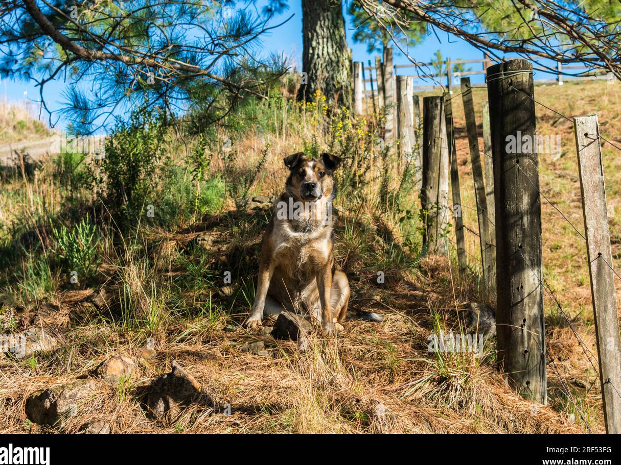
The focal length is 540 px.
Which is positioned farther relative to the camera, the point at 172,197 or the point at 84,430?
the point at 172,197

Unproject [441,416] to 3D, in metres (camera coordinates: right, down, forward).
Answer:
(0.91, 1.28, 3.75)

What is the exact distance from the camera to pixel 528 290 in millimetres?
4082

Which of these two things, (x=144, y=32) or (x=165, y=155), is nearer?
(x=144, y=32)

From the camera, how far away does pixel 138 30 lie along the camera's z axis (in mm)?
5785

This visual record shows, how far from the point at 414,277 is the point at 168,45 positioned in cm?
370

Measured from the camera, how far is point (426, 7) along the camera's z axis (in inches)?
196

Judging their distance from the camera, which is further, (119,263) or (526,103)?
(119,263)

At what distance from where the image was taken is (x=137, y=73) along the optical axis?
5337mm

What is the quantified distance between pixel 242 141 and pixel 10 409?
6.75 metres

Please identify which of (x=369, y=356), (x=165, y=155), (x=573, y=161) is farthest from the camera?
(x=573, y=161)

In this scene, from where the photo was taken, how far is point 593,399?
15.5 ft

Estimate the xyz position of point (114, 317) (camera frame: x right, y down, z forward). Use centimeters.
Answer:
(-198, 86, 541)

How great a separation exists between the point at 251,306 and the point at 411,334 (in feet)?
5.33

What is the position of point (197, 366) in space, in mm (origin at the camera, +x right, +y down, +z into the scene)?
(-932, 1100, 4406)

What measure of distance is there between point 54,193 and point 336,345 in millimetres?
6335

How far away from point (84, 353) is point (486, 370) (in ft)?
11.2

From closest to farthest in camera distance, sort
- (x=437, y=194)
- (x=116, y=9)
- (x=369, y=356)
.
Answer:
(x=369, y=356) < (x=116, y=9) < (x=437, y=194)

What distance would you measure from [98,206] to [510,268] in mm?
5913

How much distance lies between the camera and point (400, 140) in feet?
30.0

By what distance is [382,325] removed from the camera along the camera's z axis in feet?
17.1

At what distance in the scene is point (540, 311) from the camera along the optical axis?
4106mm

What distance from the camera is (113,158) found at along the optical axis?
7188 mm
